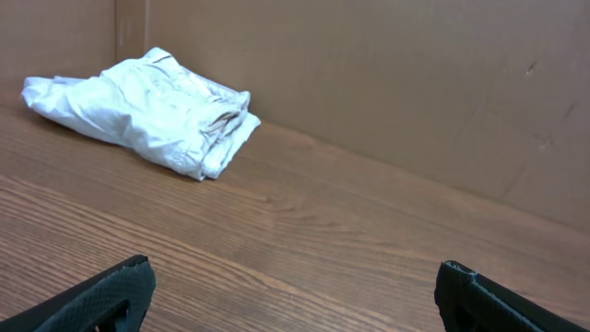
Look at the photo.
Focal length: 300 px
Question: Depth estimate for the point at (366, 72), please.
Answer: around 56.1 cm

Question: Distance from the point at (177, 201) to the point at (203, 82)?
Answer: around 32.0 cm

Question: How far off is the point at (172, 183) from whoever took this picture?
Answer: around 38.3 cm

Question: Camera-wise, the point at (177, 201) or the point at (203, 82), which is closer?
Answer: the point at (177, 201)

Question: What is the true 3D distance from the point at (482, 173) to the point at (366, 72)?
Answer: around 30.9 cm

